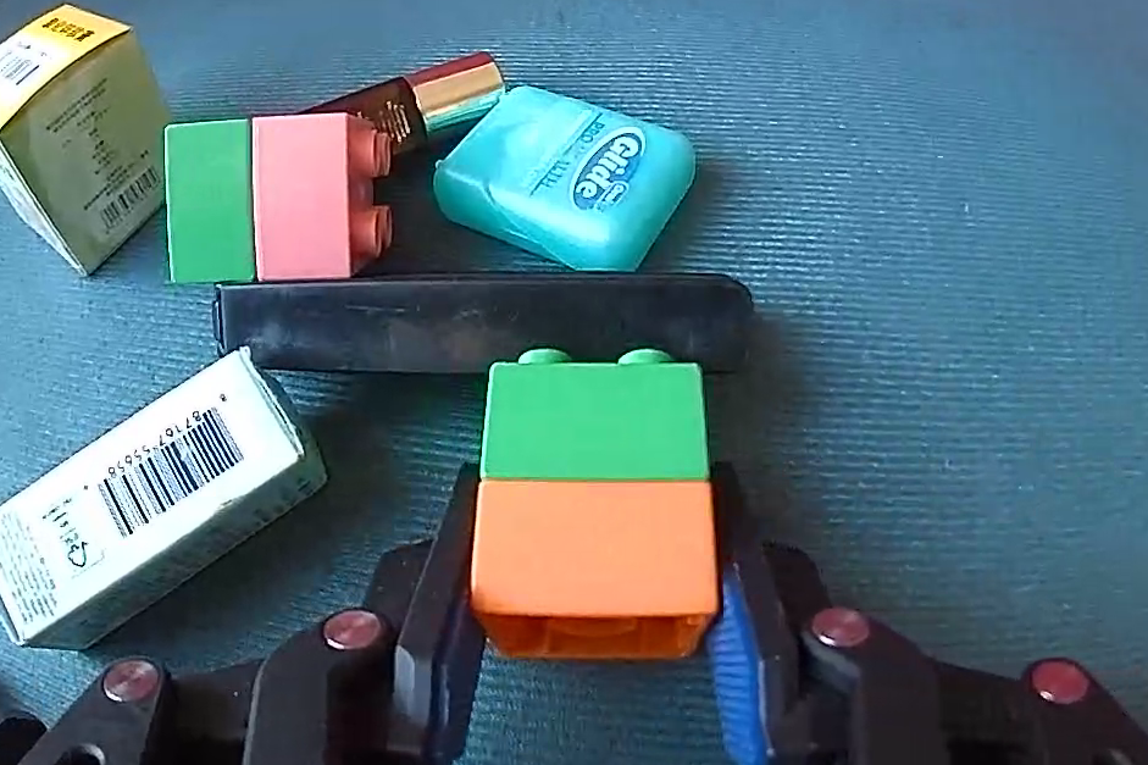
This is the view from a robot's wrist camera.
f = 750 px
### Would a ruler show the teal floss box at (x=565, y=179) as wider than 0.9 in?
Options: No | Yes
Yes

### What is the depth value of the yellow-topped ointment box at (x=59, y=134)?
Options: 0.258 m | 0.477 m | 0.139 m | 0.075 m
0.139 m

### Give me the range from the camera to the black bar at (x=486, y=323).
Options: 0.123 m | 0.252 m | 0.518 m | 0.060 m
0.123 m

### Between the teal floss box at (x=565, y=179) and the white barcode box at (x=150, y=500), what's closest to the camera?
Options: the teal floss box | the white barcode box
the white barcode box

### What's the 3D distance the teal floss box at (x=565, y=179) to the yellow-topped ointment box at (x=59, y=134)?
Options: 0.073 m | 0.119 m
0.119 m

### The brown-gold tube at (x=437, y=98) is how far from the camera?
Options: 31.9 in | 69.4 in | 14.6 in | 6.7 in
6.7 in

